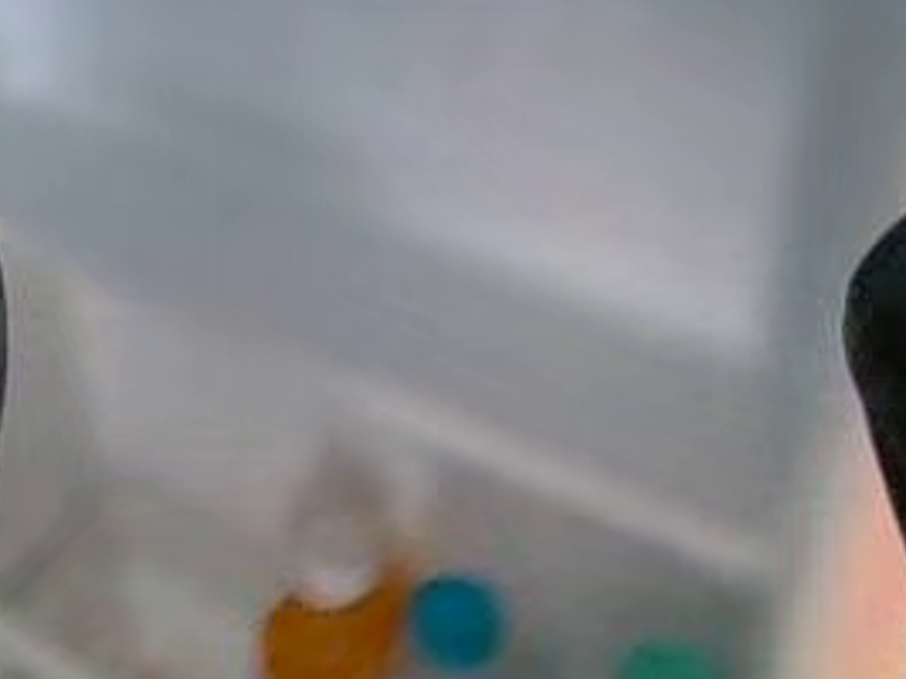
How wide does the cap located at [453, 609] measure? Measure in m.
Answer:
0.030 m
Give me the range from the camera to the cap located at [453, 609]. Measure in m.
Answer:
0.456 m
